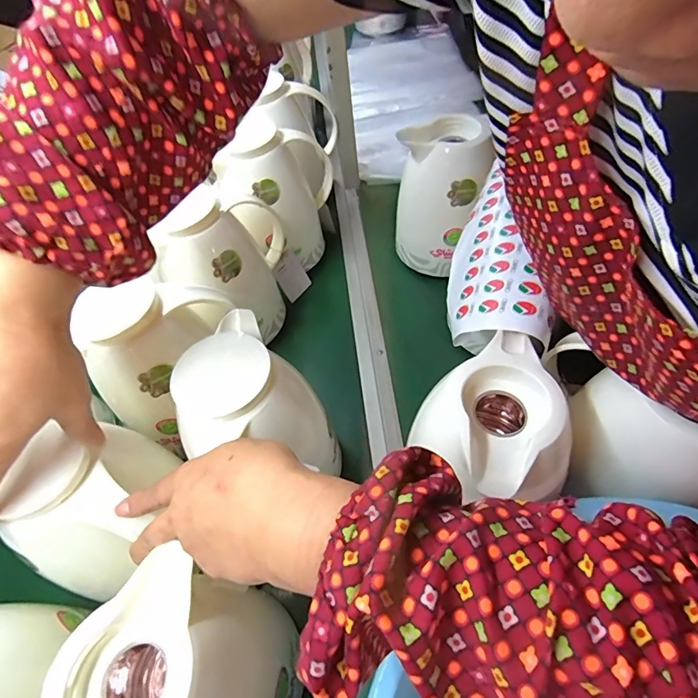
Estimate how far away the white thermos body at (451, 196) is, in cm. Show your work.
Edge pixels: (448, 114), (446, 277)
Actual size ≈ 23.9 cm
Size in the image = √((448 − 446)² + (277 − 114)²) = 163 px
Focal length ≈ 440 px
Distance = focal length × actual size / size in the image = 440 × 23.9 / 163 = 64.5 cm
